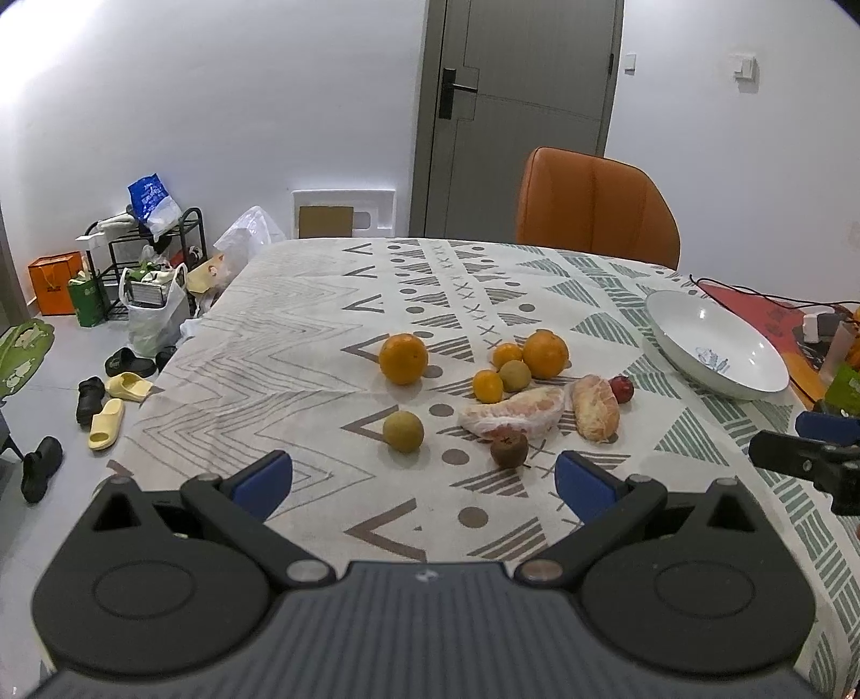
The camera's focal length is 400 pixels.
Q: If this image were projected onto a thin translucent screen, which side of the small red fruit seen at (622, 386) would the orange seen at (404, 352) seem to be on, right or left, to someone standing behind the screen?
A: Right
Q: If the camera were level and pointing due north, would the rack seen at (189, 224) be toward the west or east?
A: West
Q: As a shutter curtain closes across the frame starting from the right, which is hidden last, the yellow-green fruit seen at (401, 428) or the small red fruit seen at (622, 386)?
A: The yellow-green fruit
